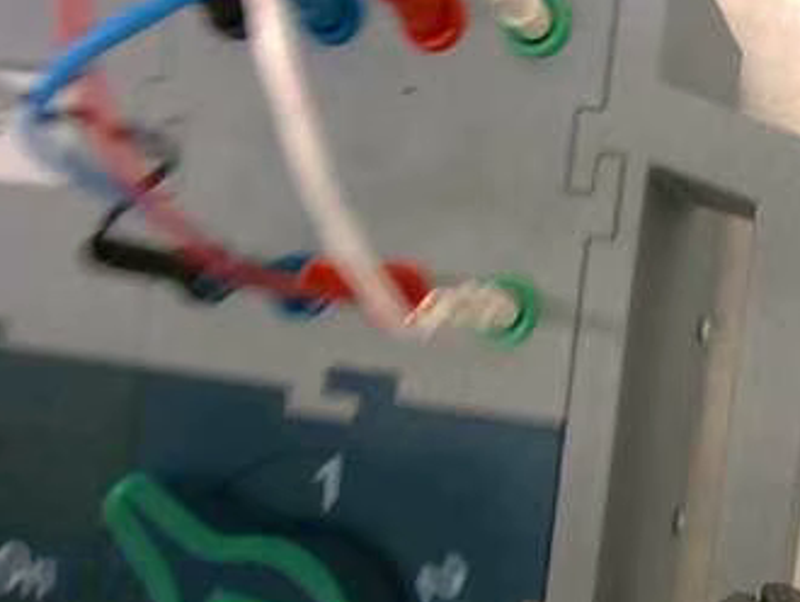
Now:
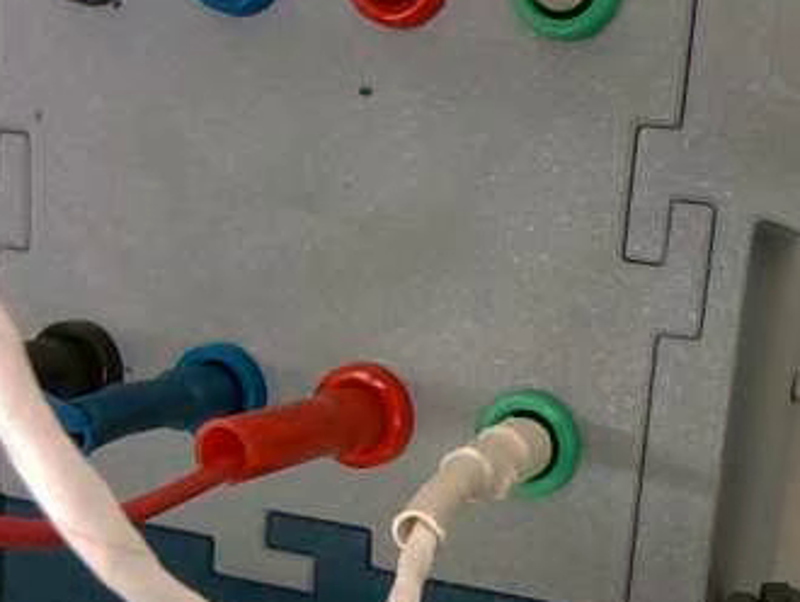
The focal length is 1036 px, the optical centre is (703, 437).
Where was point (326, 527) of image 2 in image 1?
[366, 379]
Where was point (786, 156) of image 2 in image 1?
[667, 126]
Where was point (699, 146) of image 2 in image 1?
[615, 121]
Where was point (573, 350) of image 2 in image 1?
[534, 249]
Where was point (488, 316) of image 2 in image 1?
[481, 229]
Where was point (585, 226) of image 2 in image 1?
[544, 171]
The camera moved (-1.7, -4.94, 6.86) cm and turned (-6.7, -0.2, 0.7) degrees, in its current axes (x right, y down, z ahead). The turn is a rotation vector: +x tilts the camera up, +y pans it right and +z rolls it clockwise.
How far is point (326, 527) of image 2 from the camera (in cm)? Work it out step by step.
In image 1: (366, 379)
Lens distortion: small
Without the rotation = (366, 379) rotated by (6.7, 0.2, -0.7) degrees = (364, 260)
Parallax in y = 260 - 527 = -267 px
Pixels from centre = 260 - 437 = -177 px
Depth = (focal length * move down - pixels from centre * move ahead) / parallax = (1036 * (-4.94) - (-177) * 6.86) / (-267) = (-5117.84 - (-1214.22)) / (-267) = -3903.62 / (-267) = 14.6 cm
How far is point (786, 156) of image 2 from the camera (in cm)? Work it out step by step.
In image 1: (667, 126)
Lens distortion: small
Without the rotation = (667, 126) rotated by (6.7, 0.2, -0.7) degrees = (664, -11)
Parallax in y = -11 - 156 = -167 px
Pixels from centre = -11 - 437 = -448 px
Depth = (focal length * move down - pixels from centre * move ahead) / parallax = (1036 * (-4.94) - (-448) * 6.86) / (-167) = (-5117.84 - (-3073.28)) / (-167) = -2044.56 / (-167) = 12.2 cm
